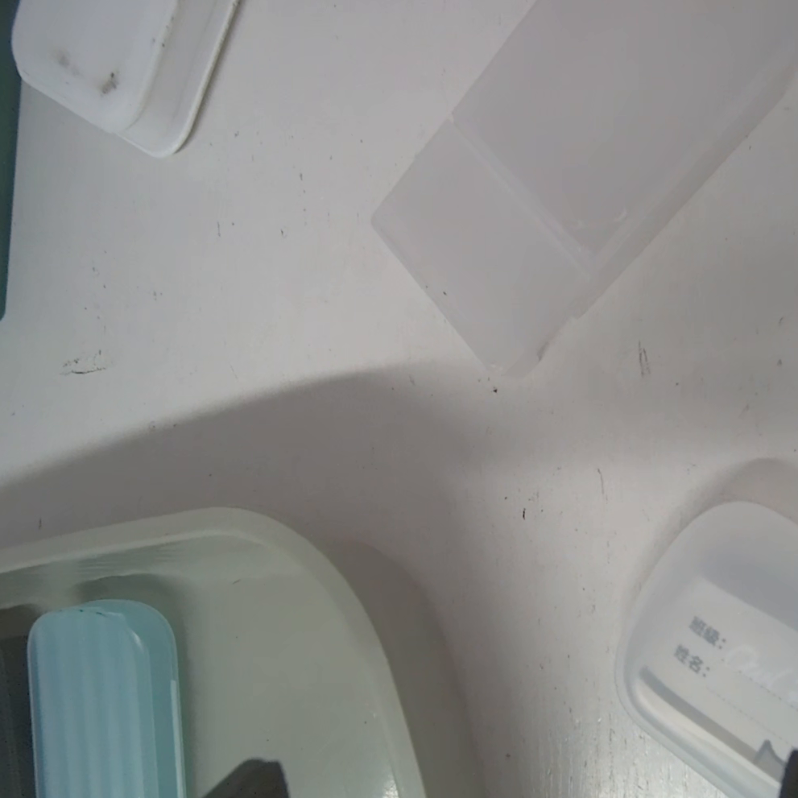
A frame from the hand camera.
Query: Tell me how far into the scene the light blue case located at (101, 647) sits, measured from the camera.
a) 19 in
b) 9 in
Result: b)
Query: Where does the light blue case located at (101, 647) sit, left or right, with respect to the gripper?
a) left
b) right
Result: a)
